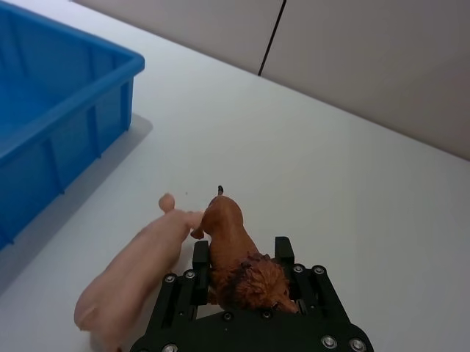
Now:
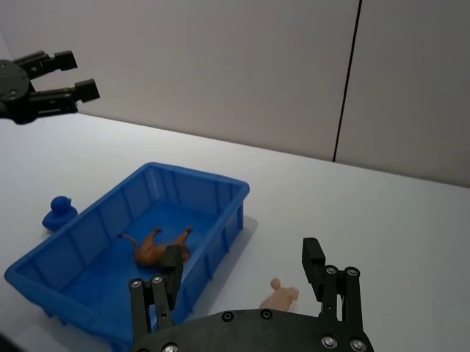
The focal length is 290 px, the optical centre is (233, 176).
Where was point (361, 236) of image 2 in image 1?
[284, 160]
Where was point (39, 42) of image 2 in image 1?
out of view
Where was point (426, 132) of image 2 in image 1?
[367, 57]
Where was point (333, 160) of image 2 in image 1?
[259, 73]
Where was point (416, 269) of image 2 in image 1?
[339, 203]
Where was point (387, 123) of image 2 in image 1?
[330, 37]
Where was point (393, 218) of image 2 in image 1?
[319, 145]
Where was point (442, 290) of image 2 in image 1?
[364, 226]
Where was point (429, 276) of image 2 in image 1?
[353, 212]
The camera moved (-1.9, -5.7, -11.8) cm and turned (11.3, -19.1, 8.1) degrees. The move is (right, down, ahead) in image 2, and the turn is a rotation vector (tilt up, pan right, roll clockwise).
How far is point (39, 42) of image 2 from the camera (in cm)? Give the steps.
Match in image 1: out of view, so can't triangulate
Depth ≈ 77.6 cm
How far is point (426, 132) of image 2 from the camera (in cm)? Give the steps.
Match in image 1: (367, 57)
Lens distortion: small
Without the rotation = (367, 57) rotated by (-11.3, 19.1, -8.1) degrees = (475, 73)
Shift in y = 73 - 132 = -59 px
Pixels from centre = 73 - 176 = -103 px
Depth = (focal length · move down - pixels from centre · move ahead) / shift = (290 · (-5.7) - (-103) · (-11.8)) / (-59) = (-1653 - 1215.4) / (-59) = -2868.4 / (-59) = 48.6 cm
